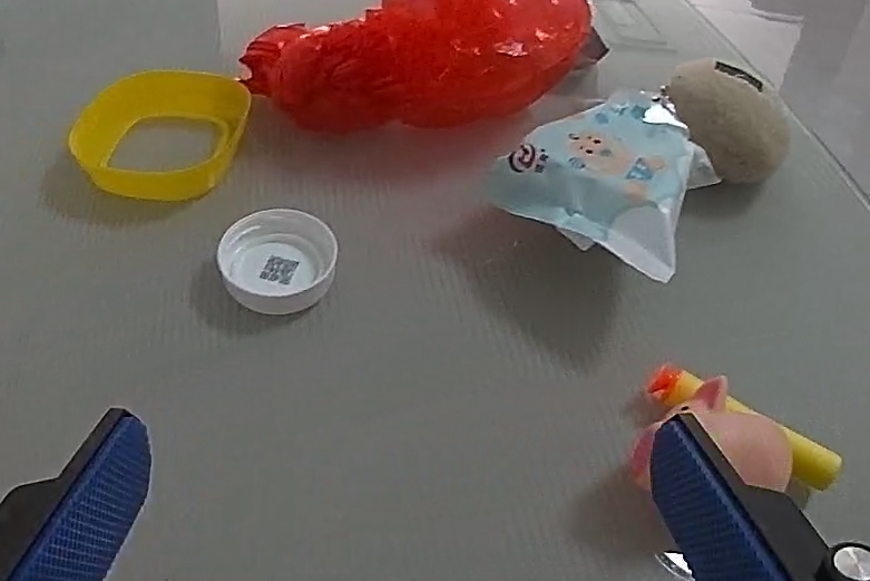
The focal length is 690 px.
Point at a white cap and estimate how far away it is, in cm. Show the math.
Position in the image: (280, 258)
Opposite edges: (217, 261), (335, 261)
Size in the image = 335 - 217 = 118 px
True size ≈ 4.1 cm
Depth = focal length · true size / size in the image = 690 · 4.1 / 118 = 24.0 cm
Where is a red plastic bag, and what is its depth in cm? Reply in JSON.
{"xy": [478, 21], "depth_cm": 25.0}
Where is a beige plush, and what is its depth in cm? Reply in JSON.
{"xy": [732, 112], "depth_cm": 27.0}
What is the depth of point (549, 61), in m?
0.28
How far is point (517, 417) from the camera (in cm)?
20.5
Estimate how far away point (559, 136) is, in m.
0.24
